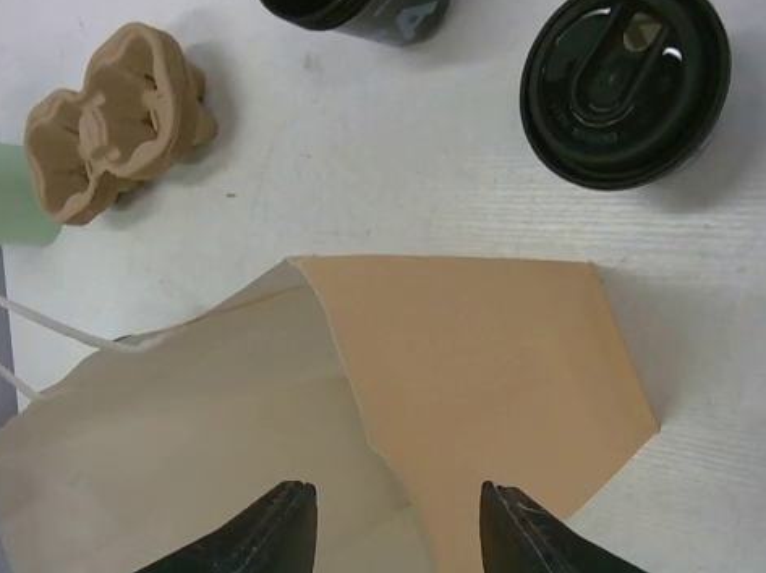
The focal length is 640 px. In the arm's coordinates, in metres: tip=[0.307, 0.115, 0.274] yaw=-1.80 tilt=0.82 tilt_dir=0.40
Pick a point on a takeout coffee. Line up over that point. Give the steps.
Takeout coffee: pixel (627, 63)
Going straight down, the gripper lands at: (639, 317)
Error right in the picture ≈ 0.006 m
Error up in the picture ≈ 0.119 m
Picture right, in the arm's axes = (cos(yaw), sin(yaw)) = (cos(-1.80), sin(-1.80)) = (-0.227, -0.974)
Picture up, in the arm's axes = (-sin(yaw), cos(yaw)) = (0.974, -0.227)
Move = error right × picture right + error up × picture up = 0.006 × (-0.227, -0.974) + 0.119 × (0.974, -0.227) = (0.115, -0.033) m
Target = tip + move = (0.307, 0.115) + (0.115, -0.033) = (0.422, 0.082) m
Length of the move = √(0.115² + (-0.033)²) = 0.120 m
Lined up to begin with (within 0.02 m)? 0.120 ≥ 0.02, so no
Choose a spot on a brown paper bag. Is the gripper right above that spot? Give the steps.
Brown paper bag: pixel (485, 379)
Going straight down, the gripper lands at: (639, 317)
Error right in the picture ≈ -0.010 m
Error up in the picture ≈ 0.002 m
Picture right, in the arm's axes = (cos(yaw), sin(yaw)) = (cos(-1.80), sin(-1.80)) = (-0.227, -0.974)
Picture up, in the arm's axes = (-sin(yaw), cos(yaw)) = (0.974, -0.227)
Move = error right × picture right + error up × picture up = -0.010 × (-0.227, -0.974) + 0.002 × (0.974, -0.227) = (0.004, 0.009) m
Target = tip + move = (0.307, 0.115) + (0.004, 0.009) = (0.311, 0.124) m
Length of the move = √(0.004² + 0.009²) = 0.010 m
Lined up (within 0.02 m)? 0.010 < 0.02, so yes
